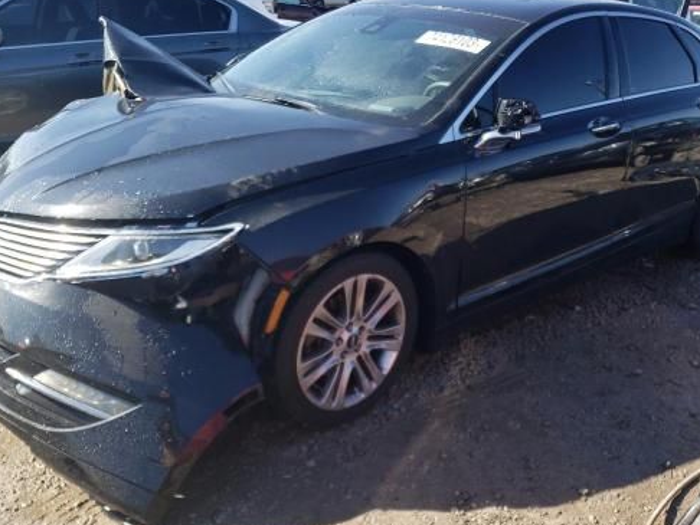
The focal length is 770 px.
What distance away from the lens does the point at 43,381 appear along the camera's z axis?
255cm

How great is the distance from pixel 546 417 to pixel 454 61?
1.63m

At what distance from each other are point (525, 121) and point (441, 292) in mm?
854

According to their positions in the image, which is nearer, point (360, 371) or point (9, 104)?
point (360, 371)

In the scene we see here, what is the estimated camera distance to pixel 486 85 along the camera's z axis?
3.36m

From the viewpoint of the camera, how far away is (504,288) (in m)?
3.60

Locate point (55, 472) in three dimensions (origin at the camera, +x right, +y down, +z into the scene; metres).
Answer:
(-1.02, 0.73, 2.70)

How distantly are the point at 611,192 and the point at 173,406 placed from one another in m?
2.64

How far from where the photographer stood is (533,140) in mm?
3536

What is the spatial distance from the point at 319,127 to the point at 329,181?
1.29 feet

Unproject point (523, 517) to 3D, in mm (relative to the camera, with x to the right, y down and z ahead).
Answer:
(611, 896, 2748)

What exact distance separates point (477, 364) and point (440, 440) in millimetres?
672

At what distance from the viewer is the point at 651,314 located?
14.5 ft

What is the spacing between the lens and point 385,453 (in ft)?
9.83

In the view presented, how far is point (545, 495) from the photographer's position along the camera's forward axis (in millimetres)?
2857

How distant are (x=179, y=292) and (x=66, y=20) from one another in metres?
4.43

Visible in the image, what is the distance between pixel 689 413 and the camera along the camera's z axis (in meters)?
3.44

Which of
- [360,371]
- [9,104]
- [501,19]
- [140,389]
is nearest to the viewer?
[140,389]

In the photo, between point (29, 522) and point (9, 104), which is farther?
point (9, 104)

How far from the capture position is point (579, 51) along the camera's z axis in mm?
3879

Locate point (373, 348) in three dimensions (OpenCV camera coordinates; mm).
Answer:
(97, 350, 3144)

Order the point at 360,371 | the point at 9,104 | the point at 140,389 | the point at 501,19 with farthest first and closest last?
1. the point at 9,104
2. the point at 501,19
3. the point at 360,371
4. the point at 140,389

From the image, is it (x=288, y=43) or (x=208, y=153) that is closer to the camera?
(x=208, y=153)
